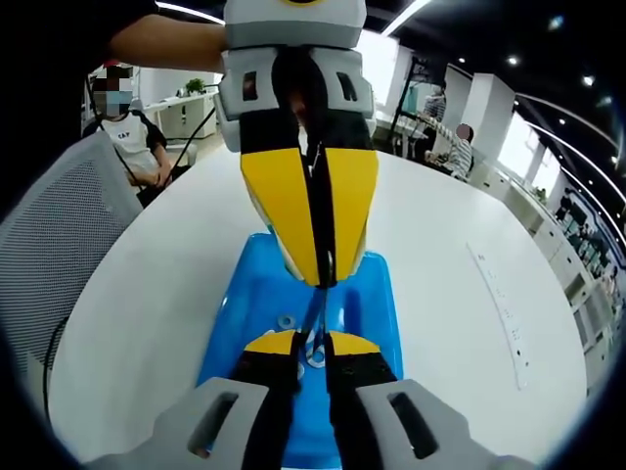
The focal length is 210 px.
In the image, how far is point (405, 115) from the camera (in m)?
1.404

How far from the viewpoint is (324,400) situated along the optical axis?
0.403 feet

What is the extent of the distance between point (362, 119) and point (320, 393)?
17.8 cm

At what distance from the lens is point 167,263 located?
18.9 cm

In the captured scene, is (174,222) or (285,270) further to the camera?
(174,222)

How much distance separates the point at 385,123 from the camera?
169.7 cm

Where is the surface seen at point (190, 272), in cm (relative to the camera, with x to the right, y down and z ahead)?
(-13.2, 3.6, 18.9)

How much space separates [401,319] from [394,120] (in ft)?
5.910

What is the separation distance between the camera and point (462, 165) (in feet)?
4.999

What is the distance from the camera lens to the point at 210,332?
0.491 feet

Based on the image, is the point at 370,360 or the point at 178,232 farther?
the point at 178,232

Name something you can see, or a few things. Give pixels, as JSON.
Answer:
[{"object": "thin metal tweezers", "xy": [315, 311]}]

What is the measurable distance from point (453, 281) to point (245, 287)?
273mm

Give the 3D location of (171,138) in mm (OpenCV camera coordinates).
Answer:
(-2515, -1770, 2676)

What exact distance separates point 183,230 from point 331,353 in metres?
0.240

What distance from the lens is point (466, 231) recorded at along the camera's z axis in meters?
0.363

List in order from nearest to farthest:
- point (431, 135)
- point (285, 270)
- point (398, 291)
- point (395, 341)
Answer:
point (395, 341) → point (285, 270) → point (398, 291) → point (431, 135)

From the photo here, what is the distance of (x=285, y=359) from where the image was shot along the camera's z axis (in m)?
0.075
